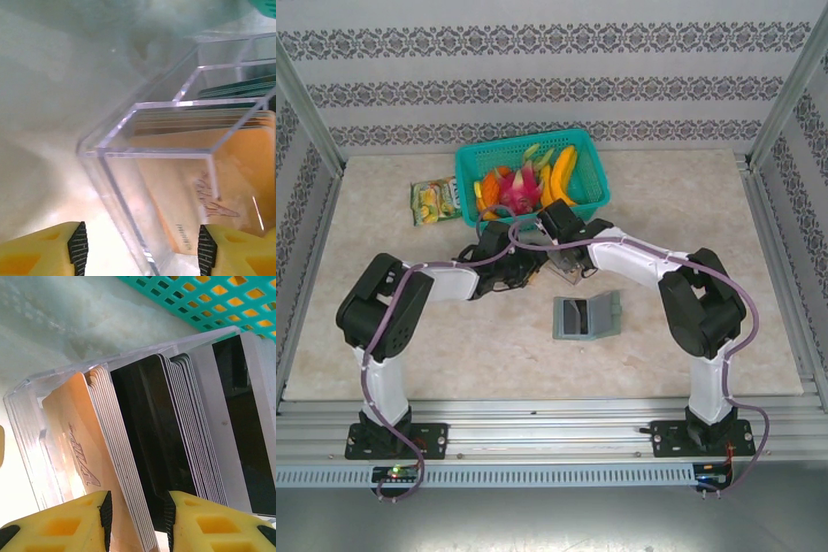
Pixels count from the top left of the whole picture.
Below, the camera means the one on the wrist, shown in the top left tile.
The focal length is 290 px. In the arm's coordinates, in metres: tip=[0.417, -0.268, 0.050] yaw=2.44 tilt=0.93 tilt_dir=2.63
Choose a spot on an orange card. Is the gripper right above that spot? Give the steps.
Orange card: at (240, 167)
Where the gripper would land: (76, 203)
Offset right in the picture ≈ 0.042 m
Offset up in the picture ≈ 0.014 m
Picture right, in the arm's axes = (cos(yaw), sin(yaw)) = (cos(2.44), sin(2.44)) = (-0.764, 0.645)
Picture up, in the arm's axes = (-sin(yaw), cos(yaw)) = (-0.645, -0.764)
Move = offset right × picture right + offset up × picture up = 0.042 × (-0.764, 0.645) + 0.014 × (-0.645, -0.764) = (-0.041, 0.016) m
Goal = tip + move = (0.417, -0.268) + (-0.041, 0.016) = (0.376, -0.252) m
Length of the move = √((-0.041)² + 0.016²) = 0.044 m
Lined up (within 0.02 m)? 0.044 ≥ 0.02, so no
